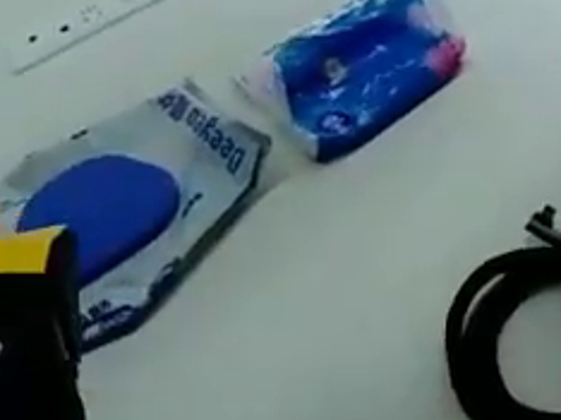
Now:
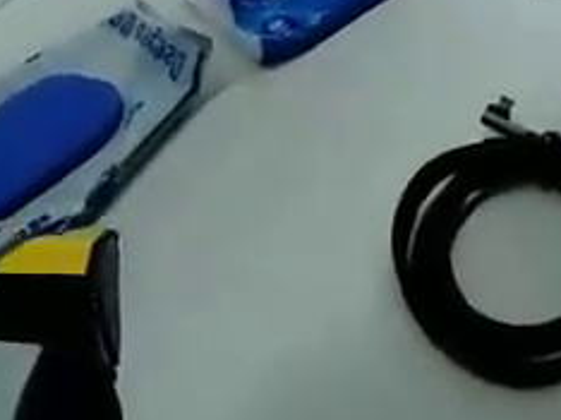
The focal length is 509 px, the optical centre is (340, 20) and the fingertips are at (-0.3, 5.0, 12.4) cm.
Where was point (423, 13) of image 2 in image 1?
[469, 110]
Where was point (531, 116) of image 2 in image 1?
out of view
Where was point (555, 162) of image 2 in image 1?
out of view
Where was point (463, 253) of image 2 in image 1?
[507, 347]
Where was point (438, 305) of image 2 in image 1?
[485, 397]
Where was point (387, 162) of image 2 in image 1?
[438, 263]
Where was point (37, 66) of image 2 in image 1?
[84, 143]
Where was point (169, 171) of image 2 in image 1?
[227, 266]
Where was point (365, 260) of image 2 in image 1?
[419, 355]
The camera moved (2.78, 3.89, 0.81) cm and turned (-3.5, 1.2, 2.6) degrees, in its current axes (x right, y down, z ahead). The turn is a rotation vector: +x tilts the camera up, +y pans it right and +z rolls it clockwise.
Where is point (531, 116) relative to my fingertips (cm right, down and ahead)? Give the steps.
In image 1: out of view, so can't triangulate
Depth by eye ≈ 24.3 cm
Right of the camera ≈ 9.7 cm
Down from the camera ≈ 4.9 cm
From the fingertips = (right, down, depth) - fingertips = (9.7, 4.9, 24.3) - (-0.3, 5.0, 12.4) = (10.0, -0.1, 11.9) cm
Would closing now pinch that exact spot? no
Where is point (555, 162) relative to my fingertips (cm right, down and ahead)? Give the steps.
In image 1: out of view, so can't triangulate
Depth by eye ≈ 20.6 cm
Right of the camera ≈ 9.5 cm
Down from the camera ≈ 6.3 cm
From the fingertips = (right, down, depth) - fingertips = (9.5, 6.3, 20.6) - (-0.3, 5.0, 12.4) = (9.8, 1.3, 8.2) cm
Would closing now pinch that exact spot? no
